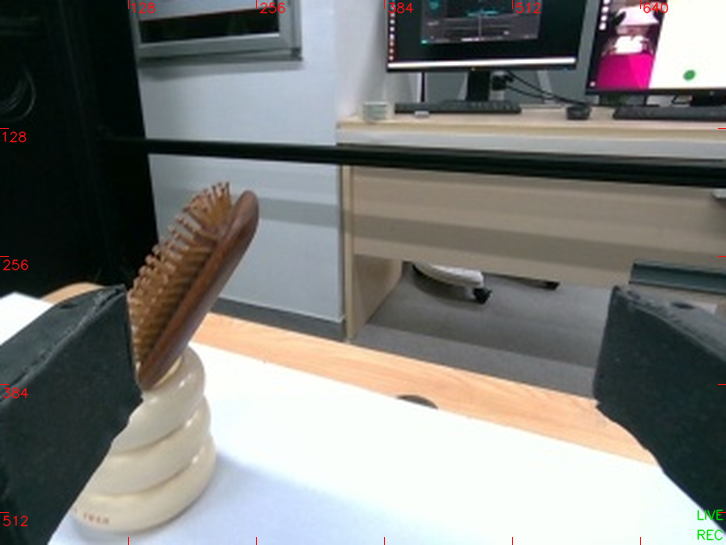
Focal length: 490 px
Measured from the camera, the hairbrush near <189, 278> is 0.25 m away.
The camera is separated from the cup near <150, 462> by 0.29 m.
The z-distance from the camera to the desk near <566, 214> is 1.34 m.
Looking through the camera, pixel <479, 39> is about 1.58 m away.
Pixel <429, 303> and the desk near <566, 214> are 0.75 m apart.
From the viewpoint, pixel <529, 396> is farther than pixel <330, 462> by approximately 0.11 m.
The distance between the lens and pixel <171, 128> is 1.62 m.
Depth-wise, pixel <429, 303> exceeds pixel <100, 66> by 0.63 m.
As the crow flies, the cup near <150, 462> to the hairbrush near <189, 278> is 0.12 m.
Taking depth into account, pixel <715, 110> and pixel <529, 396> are 1.23 m apart.
